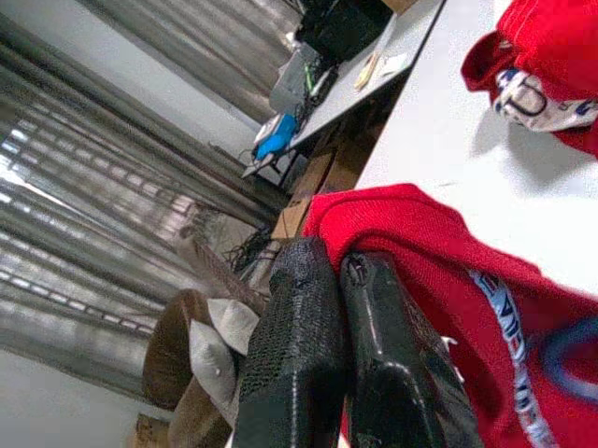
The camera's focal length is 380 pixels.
- How far from the camera would you say point (x=522, y=87) is in mm?
- 376 mm
- quick q: point (x=593, y=58) farther from cam than point (x=487, y=371)?
- Yep
- Point (x=562, y=196) is how far from the camera in mm?
- 350 mm
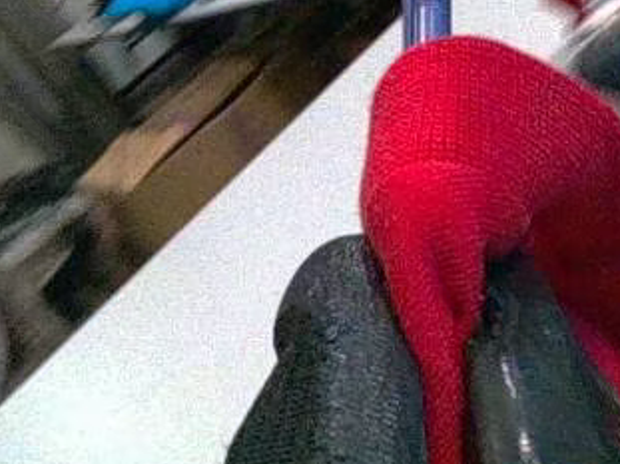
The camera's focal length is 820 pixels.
- How far from the camera would you say point (x=495, y=267) is in mm?
- 76 mm
- Point (x=333, y=351) is how far from the camera in mm?
- 66 mm
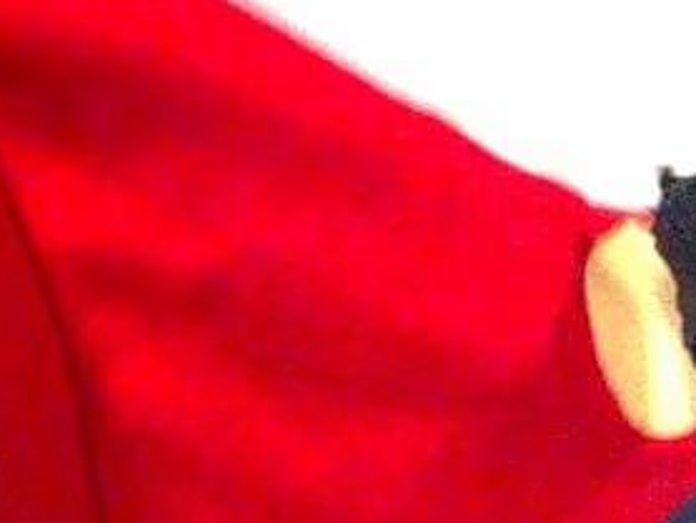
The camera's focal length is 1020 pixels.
- How far from the camera would you say point (x=256, y=236) is in mm?
- 116 mm
- Point (x=28, y=469) is how far from the camera in mm?
- 91 mm
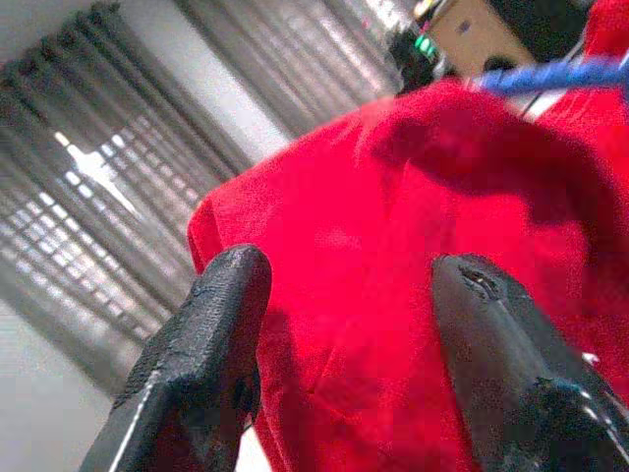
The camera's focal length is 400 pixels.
- How far from the camera would you say point (x=320, y=386) is in mm?
- 101 mm
- Point (x=407, y=115) is how far from the camera in mm?
- 120 mm
